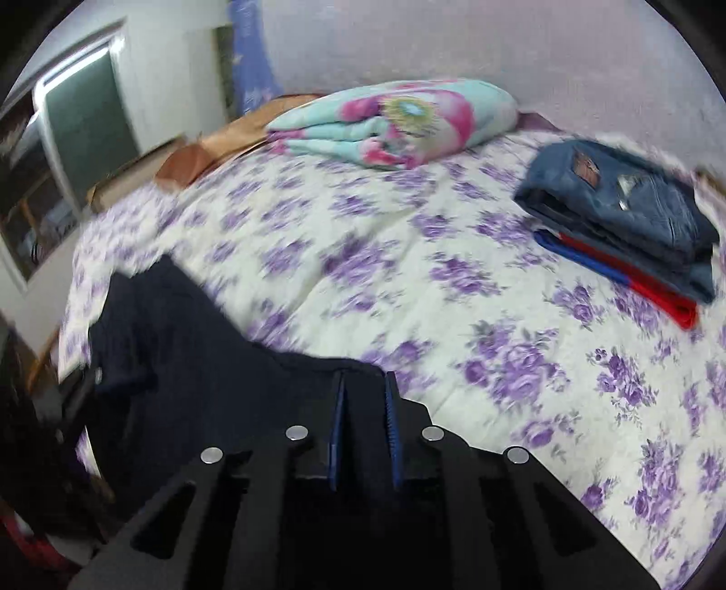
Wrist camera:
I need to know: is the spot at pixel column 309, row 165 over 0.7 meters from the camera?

No

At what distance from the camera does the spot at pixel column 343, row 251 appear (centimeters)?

About 25.6 centimeters

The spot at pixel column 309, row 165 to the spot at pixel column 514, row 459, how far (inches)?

About 18.9 inches

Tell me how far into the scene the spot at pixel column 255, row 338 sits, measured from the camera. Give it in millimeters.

About 205 millimeters

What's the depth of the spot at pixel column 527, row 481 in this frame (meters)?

About 0.053 meters

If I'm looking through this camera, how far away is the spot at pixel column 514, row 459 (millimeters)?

About 63 millimeters

